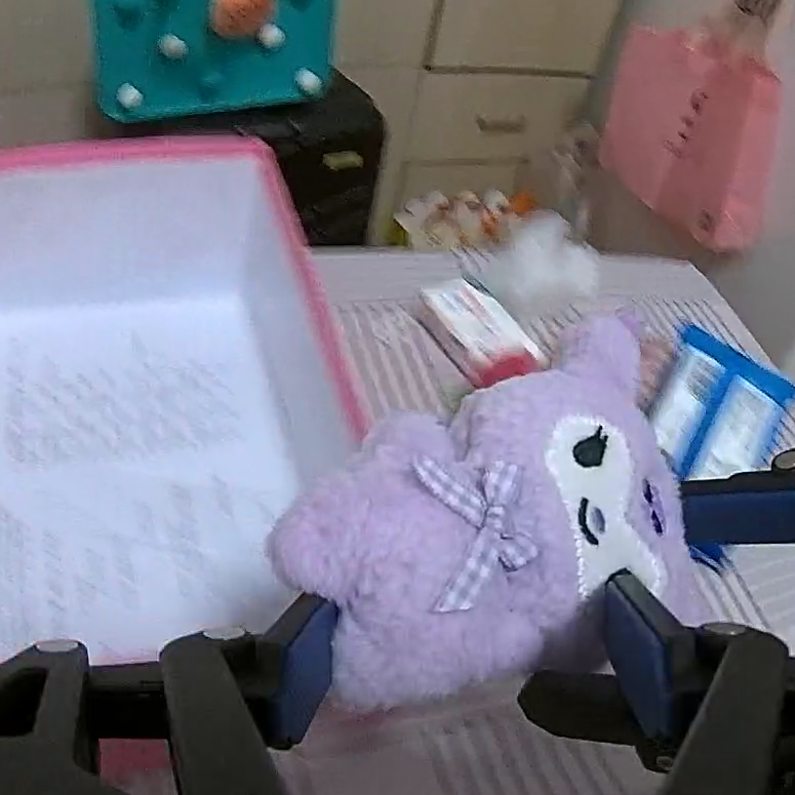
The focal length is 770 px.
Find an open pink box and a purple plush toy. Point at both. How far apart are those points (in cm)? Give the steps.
Open pink box: pixel (135, 419), depth ≈ 37.7 cm
Purple plush toy: pixel (460, 547), depth ≈ 15.2 cm
Gap in the image plane ≈ 17.4 cm
Depth gap = 37.7 - 15.2 = 22.5 cm
Distance = sqrt(gap in the image plane^2 + depth gap^2) = sqrt(17.4^2 + 22.5^2) = 28.4 cm
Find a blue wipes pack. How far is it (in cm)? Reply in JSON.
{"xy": [725, 399], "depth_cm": 43.6}
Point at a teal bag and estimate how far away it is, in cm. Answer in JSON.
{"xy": [220, 32], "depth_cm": 77.2}
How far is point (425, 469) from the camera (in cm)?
15.5
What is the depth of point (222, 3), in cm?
74.2
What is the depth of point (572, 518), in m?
0.16
